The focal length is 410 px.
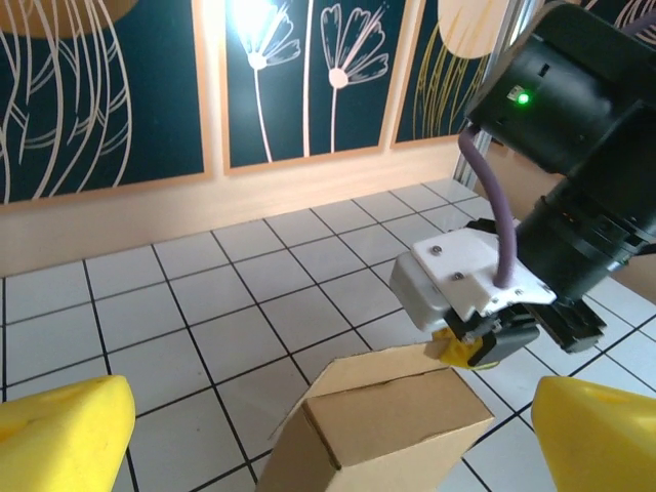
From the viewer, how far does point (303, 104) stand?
669 millimetres

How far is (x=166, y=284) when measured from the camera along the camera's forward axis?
593 mm

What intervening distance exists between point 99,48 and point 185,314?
0.346 m

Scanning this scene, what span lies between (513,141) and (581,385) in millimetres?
162

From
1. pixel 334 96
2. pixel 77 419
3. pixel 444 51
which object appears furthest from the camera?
pixel 444 51

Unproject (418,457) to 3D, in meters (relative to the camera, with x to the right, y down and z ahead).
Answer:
(0.063, 0.142, 0.273)

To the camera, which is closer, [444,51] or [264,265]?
[264,265]

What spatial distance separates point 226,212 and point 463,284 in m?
0.562

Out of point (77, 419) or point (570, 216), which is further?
point (570, 216)

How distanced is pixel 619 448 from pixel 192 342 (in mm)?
506

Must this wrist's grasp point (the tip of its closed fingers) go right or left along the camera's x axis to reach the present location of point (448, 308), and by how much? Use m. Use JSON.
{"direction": "right", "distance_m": 0.060}

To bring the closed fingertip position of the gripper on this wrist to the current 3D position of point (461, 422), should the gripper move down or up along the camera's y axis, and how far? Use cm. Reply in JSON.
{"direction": "down", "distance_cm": 9.0}

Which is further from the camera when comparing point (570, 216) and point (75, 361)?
point (75, 361)

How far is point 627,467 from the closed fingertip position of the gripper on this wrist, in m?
0.056

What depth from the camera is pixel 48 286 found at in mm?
564

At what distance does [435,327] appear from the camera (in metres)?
0.217

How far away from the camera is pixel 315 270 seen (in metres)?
0.655

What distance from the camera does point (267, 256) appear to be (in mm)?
668

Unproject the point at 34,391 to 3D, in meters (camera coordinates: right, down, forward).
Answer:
(-0.320, 0.156, 0.440)

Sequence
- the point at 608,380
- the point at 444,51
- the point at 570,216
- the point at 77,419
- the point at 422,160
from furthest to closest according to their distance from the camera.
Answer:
1. the point at 422,160
2. the point at 444,51
3. the point at 608,380
4. the point at 570,216
5. the point at 77,419

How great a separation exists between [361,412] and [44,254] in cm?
54.4

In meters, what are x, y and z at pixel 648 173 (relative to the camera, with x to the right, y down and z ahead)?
(0.158, -0.036, 0.196)

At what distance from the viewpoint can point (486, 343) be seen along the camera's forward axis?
10.07 inches

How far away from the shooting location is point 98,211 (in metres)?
0.589

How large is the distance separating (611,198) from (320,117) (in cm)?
55.6

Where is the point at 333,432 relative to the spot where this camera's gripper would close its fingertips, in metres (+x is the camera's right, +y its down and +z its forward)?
(0.003, 0.077, 0.150)

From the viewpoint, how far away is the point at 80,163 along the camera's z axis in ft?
1.775
